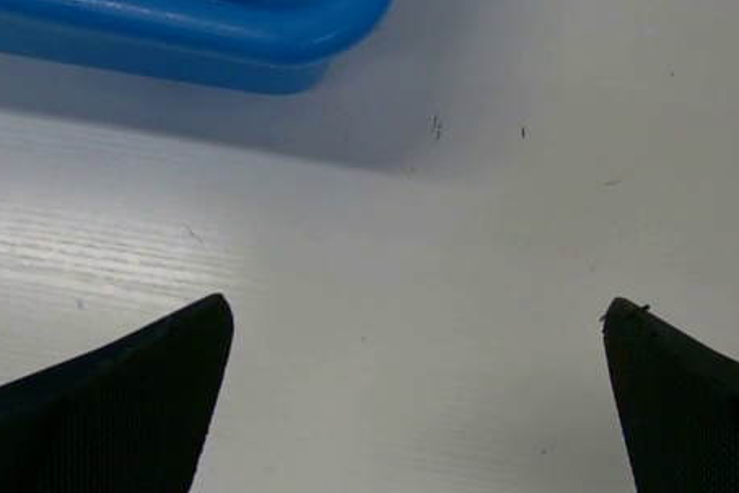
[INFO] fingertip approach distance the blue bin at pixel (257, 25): 13.6 centimetres.
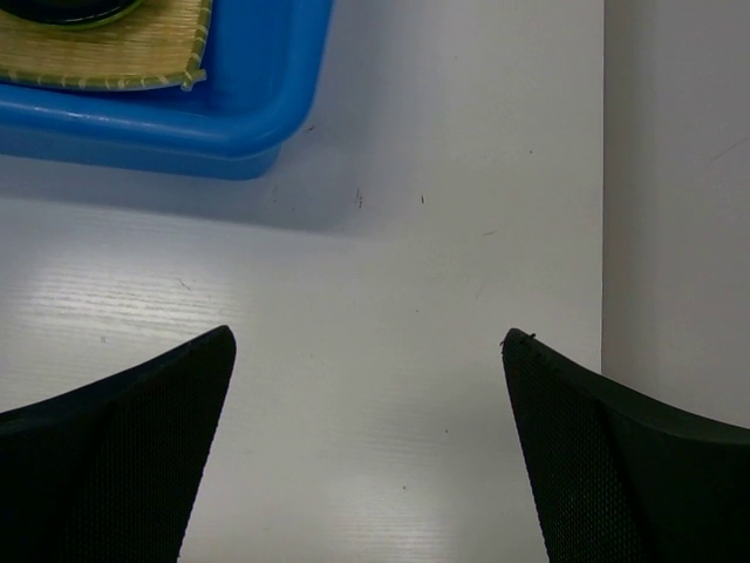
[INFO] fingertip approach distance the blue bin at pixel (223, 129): 13.4 centimetres.
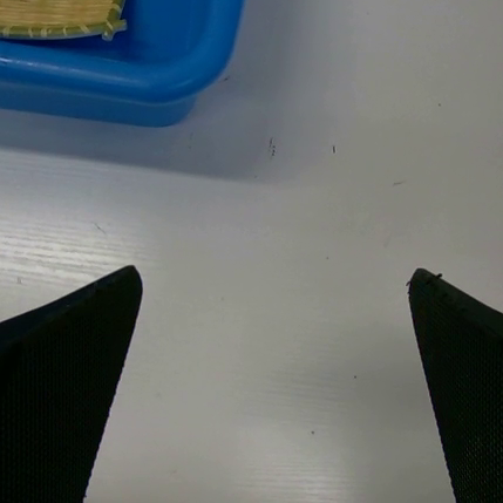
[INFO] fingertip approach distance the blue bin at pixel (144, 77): 13.9 centimetres.
